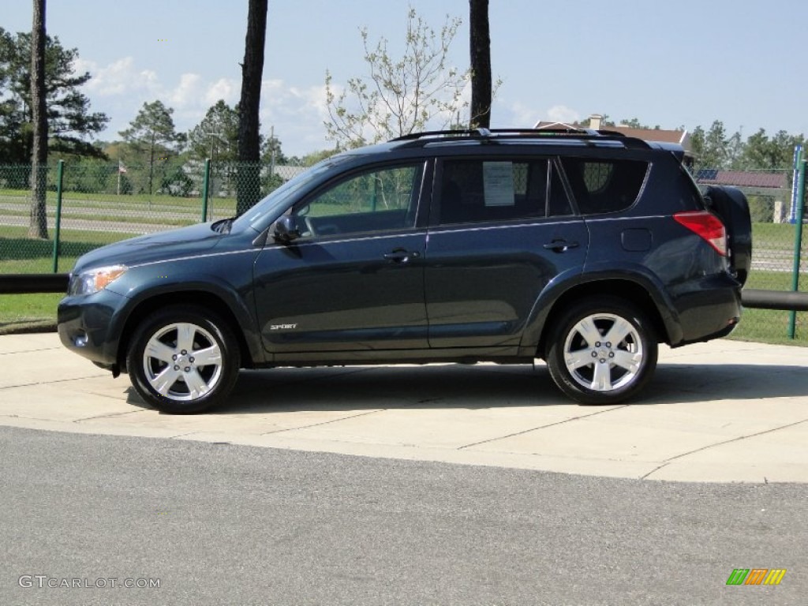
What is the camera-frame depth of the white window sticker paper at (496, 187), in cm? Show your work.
Edge pixels: (498, 161), (498, 206)
Real size across the view ≈ 33.2 cm
Size in the image = 206 - 161 = 45 px
Focal length ≈ 1190 px
Depth = focal length · real size / size in the image = 1190 · 33.2 / 45 = 878.0 cm
